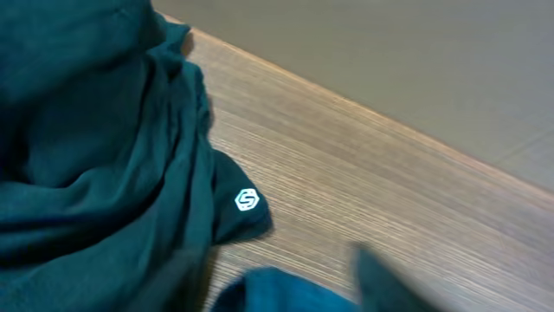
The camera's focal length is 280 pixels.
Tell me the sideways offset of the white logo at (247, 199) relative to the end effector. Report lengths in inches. left 0.9 inches
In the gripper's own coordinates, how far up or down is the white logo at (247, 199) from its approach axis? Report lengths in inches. down 2.2 inches
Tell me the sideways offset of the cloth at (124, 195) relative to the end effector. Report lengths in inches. left 3.4 inches
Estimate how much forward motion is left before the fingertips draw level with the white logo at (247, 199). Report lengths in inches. ~4.5 inches
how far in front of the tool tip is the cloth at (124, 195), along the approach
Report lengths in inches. ~2.4 inches
